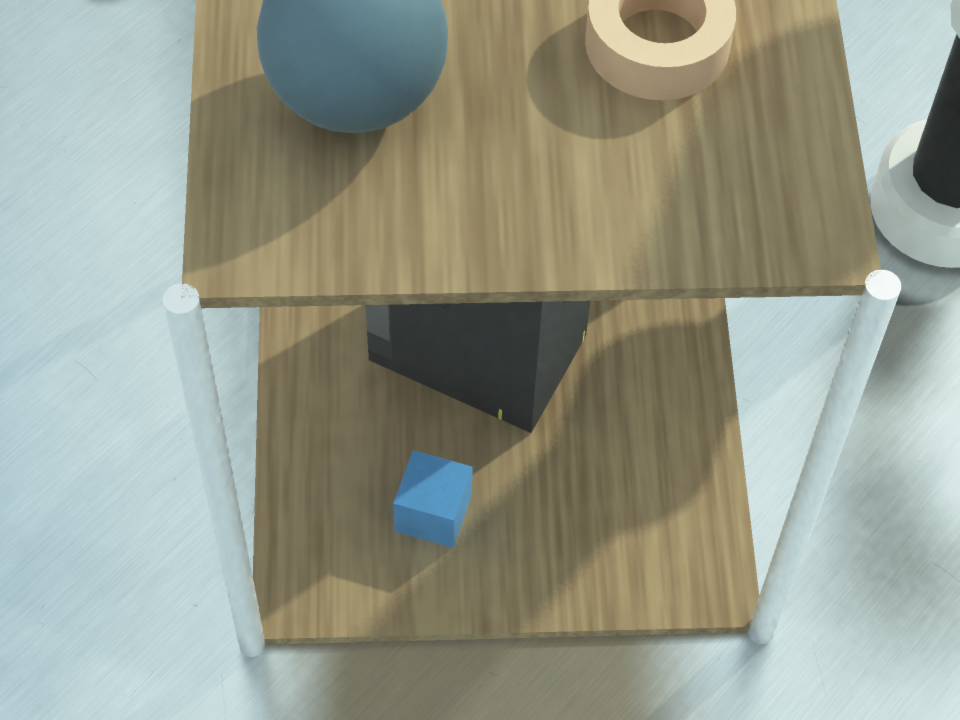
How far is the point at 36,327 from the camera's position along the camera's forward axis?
3.370ft

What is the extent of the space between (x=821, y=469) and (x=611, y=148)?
0.167m

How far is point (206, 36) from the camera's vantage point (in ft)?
2.422

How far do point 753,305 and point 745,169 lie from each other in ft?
1.103

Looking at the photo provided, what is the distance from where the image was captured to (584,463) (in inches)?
38.78

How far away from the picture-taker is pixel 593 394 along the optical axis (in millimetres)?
1005

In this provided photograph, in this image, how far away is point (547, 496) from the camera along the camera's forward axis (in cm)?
97.5

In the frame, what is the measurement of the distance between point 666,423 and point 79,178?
344mm

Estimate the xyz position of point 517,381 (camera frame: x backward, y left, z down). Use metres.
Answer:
(-0.956, -0.018, 0.010)

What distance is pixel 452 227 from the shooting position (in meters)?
0.696

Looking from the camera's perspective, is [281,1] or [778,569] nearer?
[281,1]

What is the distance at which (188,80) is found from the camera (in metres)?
1.111

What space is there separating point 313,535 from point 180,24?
0.336m

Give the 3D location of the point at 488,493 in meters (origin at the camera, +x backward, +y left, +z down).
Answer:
(-0.975, -0.004, 0.065)

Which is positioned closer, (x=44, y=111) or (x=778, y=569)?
(x=778, y=569)

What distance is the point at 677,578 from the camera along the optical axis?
95.4 cm

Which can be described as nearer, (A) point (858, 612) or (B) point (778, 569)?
(B) point (778, 569)
